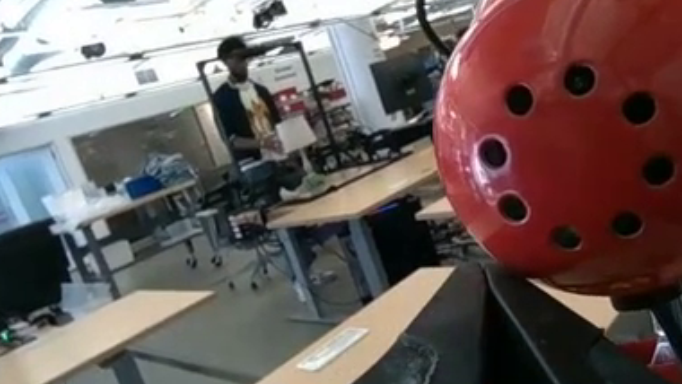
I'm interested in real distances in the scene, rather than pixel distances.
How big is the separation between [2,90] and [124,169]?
4.012 feet

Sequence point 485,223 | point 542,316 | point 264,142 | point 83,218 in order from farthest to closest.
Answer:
point 83,218 → point 264,142 → point 485,223 → point 542,316

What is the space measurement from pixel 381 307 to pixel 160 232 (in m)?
4.955

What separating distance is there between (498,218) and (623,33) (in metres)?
0.038

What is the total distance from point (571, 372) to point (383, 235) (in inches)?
132.70

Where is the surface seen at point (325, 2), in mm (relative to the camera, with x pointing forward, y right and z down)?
(5935, -135, -1905)

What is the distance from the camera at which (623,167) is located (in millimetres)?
91

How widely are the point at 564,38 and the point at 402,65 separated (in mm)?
4836

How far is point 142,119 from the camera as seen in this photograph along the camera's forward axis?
20.383 ft

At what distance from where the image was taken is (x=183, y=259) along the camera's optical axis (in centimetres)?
629.0

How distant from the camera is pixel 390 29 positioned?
5855 millimetres

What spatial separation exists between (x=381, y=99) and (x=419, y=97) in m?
0.383

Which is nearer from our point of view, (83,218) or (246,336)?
(246,336)

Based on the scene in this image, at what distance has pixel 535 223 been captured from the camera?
0.321 ft

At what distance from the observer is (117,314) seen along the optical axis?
276.9 cm

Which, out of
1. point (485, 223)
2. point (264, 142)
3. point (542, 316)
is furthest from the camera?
point (264, 142)

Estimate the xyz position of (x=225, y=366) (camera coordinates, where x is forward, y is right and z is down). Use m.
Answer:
(3.774, -0.700, 1.089)

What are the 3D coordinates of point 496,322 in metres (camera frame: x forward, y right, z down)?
(0.085, 0.023, 0.020)

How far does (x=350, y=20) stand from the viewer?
5726 millimetres

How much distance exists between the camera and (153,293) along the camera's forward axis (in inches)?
115.74

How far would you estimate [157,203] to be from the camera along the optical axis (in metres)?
6.252

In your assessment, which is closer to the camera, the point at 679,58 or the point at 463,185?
the point at 679,58

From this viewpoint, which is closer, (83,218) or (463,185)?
(463,185)
